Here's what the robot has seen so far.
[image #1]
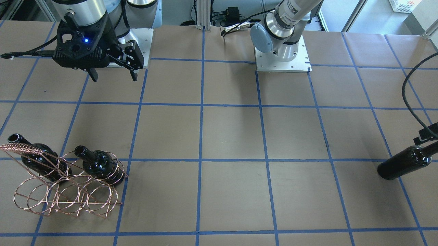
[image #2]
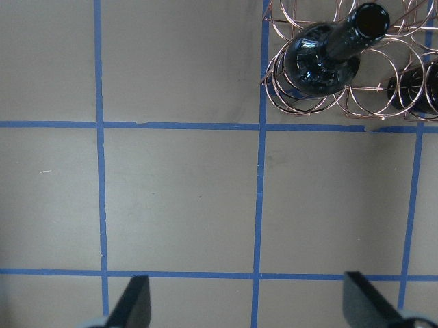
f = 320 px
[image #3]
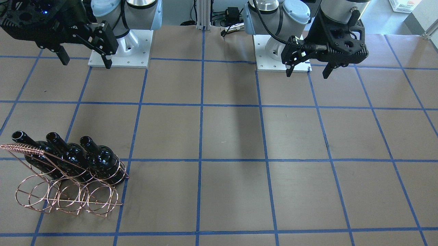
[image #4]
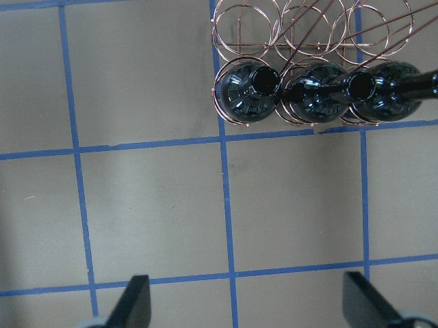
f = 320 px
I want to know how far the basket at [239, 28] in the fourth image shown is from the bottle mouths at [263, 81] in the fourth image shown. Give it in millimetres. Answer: 226 mm
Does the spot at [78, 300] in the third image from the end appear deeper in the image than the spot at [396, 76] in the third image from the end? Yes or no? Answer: yes
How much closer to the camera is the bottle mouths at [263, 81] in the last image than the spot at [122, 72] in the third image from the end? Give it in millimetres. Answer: 135 mm
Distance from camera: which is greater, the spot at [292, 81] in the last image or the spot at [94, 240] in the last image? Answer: the spot at [94, 240] in the last image
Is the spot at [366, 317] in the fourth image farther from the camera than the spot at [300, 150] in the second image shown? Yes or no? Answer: no
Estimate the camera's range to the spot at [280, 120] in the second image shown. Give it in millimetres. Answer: 472 mm
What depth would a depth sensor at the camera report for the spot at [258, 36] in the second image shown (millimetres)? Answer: 456 mm
